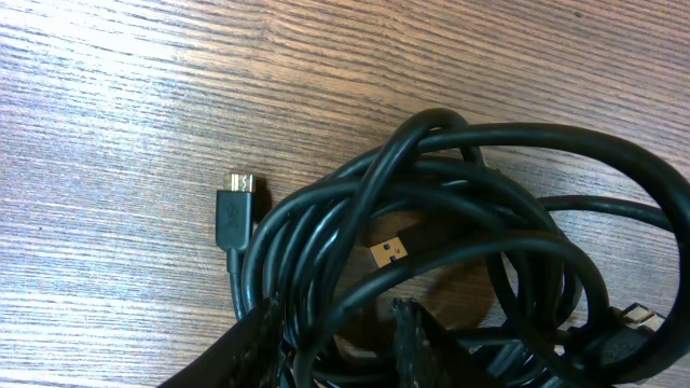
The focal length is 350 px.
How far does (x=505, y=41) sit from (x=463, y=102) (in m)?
0.027

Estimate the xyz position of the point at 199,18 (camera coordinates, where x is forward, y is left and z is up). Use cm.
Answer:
(11.6, 4.9, 5.9)

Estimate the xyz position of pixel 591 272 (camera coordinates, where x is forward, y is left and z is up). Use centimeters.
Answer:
(9.6, -6.8, -2.1)

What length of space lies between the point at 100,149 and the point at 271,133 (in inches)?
2.30

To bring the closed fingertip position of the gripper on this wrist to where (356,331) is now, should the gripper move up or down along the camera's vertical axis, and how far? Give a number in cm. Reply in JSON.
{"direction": "down", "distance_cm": 2.2}

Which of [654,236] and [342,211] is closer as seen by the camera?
[342,211]

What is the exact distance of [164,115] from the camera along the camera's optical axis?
120mm

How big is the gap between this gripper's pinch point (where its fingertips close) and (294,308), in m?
0.018

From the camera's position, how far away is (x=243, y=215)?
4.66 inches

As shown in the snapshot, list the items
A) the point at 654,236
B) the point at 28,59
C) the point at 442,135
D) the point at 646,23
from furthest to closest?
1. the point at 654,236
2. the point at 646,23
3. the point at 28,59
4. the point at 442,135

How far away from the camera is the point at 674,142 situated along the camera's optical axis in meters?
0.149

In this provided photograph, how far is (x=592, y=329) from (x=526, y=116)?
7.9cm

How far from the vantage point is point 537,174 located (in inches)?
5.65

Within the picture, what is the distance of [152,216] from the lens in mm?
127

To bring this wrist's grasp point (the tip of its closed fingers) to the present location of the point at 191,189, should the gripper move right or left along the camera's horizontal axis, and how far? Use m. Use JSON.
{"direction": "left", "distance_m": 0.055}

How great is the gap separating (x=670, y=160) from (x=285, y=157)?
16.5 cm

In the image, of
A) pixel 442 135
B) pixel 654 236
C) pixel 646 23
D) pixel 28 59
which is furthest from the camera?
pixel 654 236

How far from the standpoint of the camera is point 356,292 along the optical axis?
9.4cm

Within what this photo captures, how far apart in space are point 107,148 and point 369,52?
98 mm

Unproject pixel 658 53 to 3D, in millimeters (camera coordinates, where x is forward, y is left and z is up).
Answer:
(140, -126, 57)

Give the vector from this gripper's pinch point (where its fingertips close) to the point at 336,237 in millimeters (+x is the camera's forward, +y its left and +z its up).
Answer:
(5, 2, 22)

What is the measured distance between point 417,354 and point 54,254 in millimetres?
130

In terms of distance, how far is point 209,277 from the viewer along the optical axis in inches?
5.27

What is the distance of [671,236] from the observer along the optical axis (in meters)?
0.159

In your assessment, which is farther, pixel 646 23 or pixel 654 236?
pixel 654 236

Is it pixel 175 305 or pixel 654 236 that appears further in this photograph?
pixel 654 236

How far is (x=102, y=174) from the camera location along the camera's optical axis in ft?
0.399
